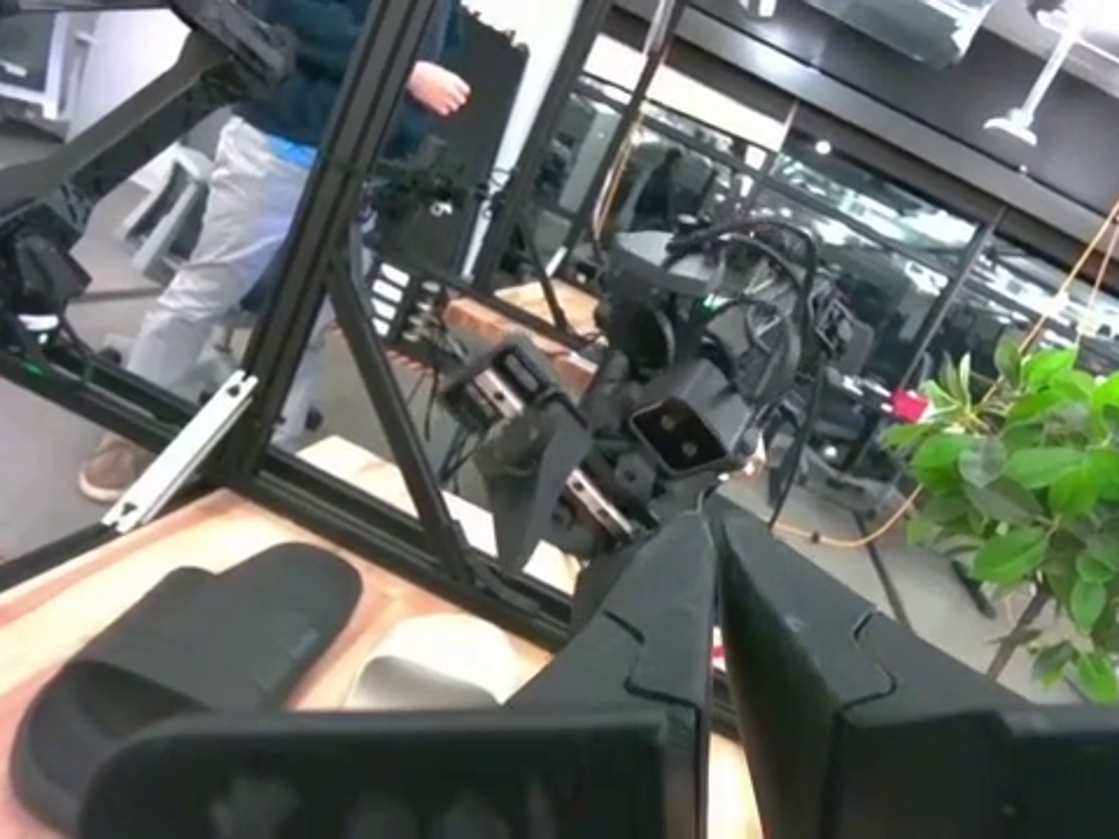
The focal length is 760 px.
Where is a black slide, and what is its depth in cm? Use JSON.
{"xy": [213, 649], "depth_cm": 42.5}
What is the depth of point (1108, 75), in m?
4.11
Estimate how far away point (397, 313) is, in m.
1.82
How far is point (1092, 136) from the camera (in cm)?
420.0
